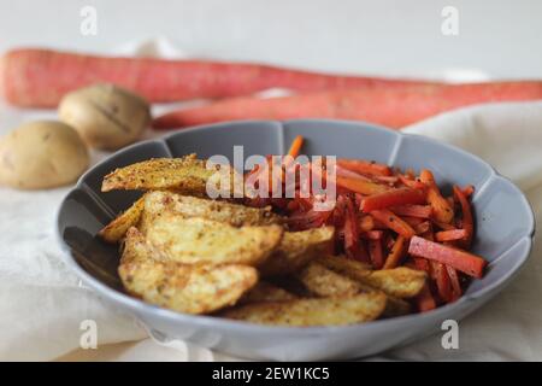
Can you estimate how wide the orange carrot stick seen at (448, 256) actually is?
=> 0.7 centimetres.
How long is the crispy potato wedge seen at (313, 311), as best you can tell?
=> 6.2 centimetres.
